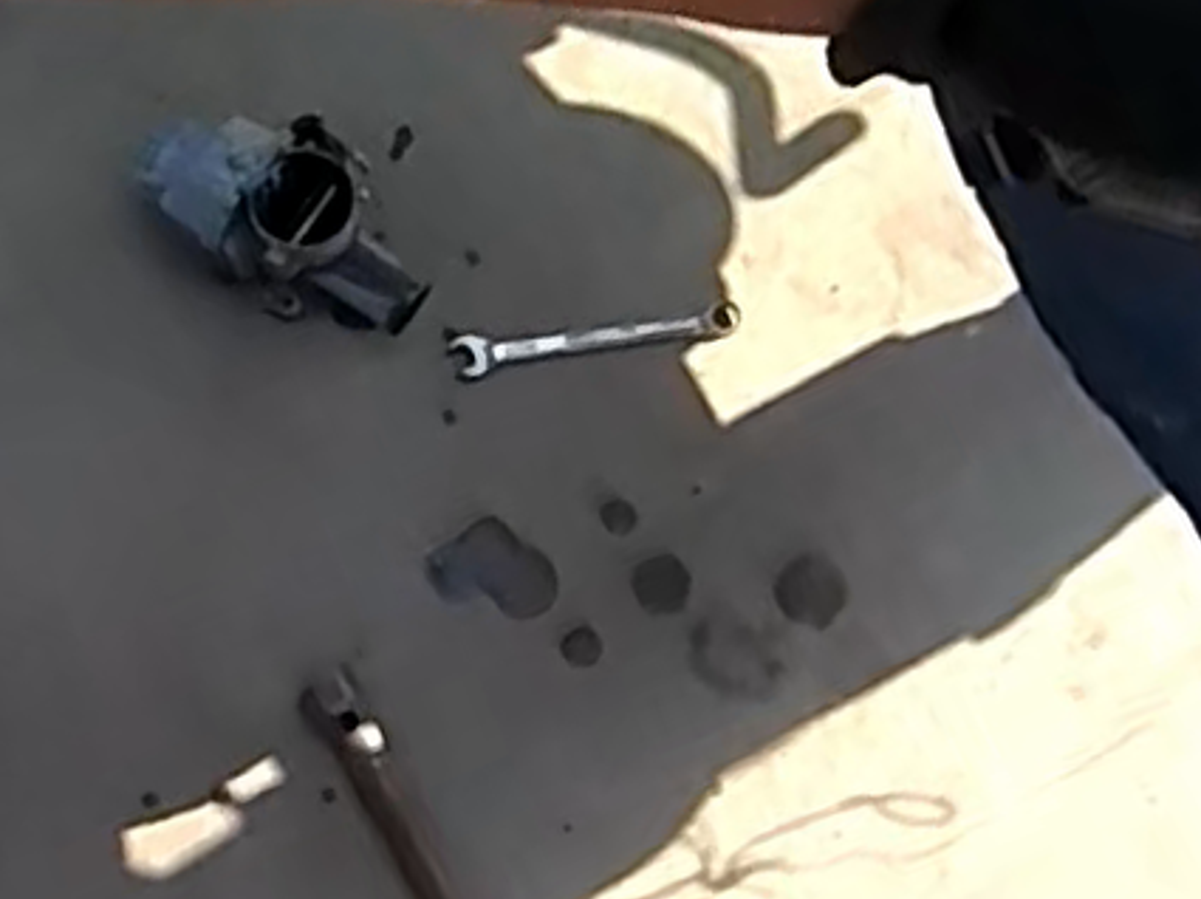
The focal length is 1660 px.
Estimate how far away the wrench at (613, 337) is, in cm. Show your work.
Edge pixels: (449, 359), (740, 324)
True size parallel to the image plane ≈ 13.4 cm
Size in the image = sqrt((740 - 449)^2 + (359 - 324)^2) = 293 px
Depth = focal length * true size / size in the image = 1660 * 13.4 / 293 = 75.9 cm
